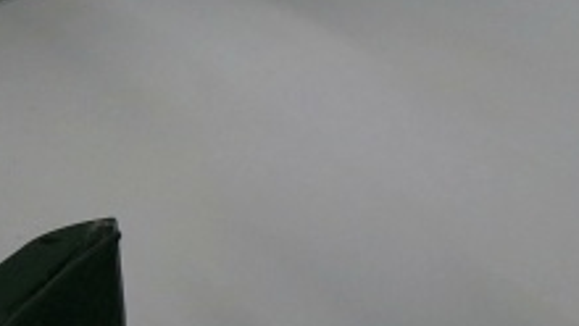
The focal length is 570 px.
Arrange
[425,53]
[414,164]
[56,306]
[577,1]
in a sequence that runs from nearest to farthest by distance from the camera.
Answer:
[56,306] < [414,164] < [425,53] < [577,1]

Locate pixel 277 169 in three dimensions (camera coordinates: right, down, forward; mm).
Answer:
(-4, 3, 223)

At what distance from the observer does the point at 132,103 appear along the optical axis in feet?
0.853

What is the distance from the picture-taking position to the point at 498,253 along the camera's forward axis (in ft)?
0.611

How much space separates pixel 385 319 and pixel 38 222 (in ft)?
0.424

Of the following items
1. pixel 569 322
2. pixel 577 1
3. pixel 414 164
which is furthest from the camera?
pixel 577 1

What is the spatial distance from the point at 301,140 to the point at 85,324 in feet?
0.540

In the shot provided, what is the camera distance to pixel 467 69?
264 millimetres

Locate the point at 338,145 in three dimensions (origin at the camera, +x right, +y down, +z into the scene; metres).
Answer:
(0.020, -0.007, 0.231)

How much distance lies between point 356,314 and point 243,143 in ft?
0.300

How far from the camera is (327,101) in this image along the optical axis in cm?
25.2

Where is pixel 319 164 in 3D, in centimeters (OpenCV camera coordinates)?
(1.2, 0.1, 22.4)

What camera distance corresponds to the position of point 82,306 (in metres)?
0.076

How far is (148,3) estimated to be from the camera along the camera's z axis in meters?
0.326

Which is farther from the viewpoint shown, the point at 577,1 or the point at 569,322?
the point at 577,1

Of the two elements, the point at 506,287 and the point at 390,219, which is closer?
the point at 506,287

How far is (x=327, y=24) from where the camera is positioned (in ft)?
0.985

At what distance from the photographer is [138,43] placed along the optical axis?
0.298 metres

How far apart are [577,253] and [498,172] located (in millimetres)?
44

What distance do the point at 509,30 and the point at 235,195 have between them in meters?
0.169

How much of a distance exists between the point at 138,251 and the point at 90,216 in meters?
0.027

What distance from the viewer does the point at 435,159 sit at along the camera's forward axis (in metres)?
0.222

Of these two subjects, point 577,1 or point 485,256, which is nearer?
point 485,256
